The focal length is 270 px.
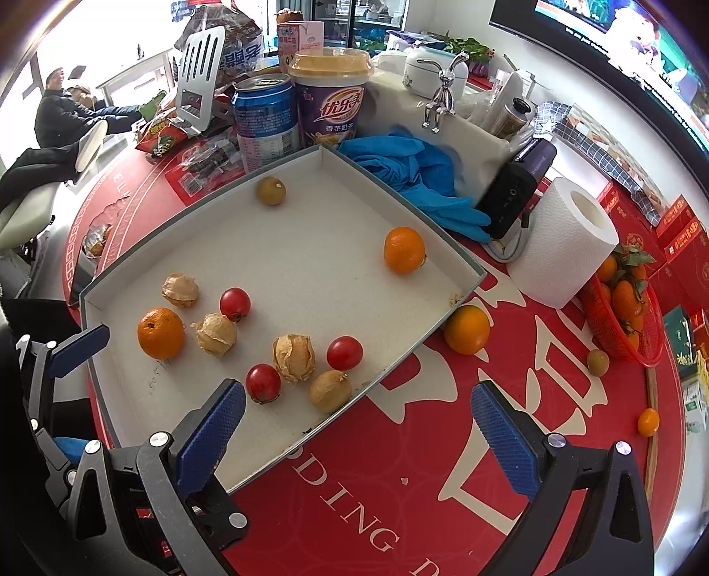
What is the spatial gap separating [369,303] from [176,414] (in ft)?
0.56

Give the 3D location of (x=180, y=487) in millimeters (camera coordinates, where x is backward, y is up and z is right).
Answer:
(-53, -53, -51)

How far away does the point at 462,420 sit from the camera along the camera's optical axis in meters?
0.17

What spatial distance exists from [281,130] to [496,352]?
27.3cm

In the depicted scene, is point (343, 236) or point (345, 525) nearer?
point (345, 525)

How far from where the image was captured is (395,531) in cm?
13.3

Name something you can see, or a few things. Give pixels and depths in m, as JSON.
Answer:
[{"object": "paper roll", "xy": [558, 243], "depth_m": 0.171}, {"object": "shallow white tray", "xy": [310, 248], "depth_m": 0.225}, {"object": "longan", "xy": [331, 391], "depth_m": 0.151}, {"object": "blue can", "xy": [265, 119], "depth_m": 0.197}, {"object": "tomato", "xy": [262, 383], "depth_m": 0.152}, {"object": "purple cup", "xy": [329, 101], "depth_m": 0.204}]

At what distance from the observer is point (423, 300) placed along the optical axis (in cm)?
21.2

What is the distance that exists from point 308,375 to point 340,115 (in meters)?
0.23

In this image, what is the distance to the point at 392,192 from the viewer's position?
221 millimetres

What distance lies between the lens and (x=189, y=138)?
0.29m

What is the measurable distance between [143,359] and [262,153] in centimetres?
21.4

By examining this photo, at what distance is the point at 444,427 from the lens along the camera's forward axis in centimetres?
17.0

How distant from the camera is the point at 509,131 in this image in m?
0.18

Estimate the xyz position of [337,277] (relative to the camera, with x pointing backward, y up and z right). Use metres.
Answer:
(-0.215, 0.020, -0.016)

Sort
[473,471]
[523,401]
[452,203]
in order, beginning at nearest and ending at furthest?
[473,471], [523,401], [452,203]

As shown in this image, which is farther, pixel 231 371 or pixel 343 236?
pixel 343 236

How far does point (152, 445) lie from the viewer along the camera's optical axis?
0.06 m
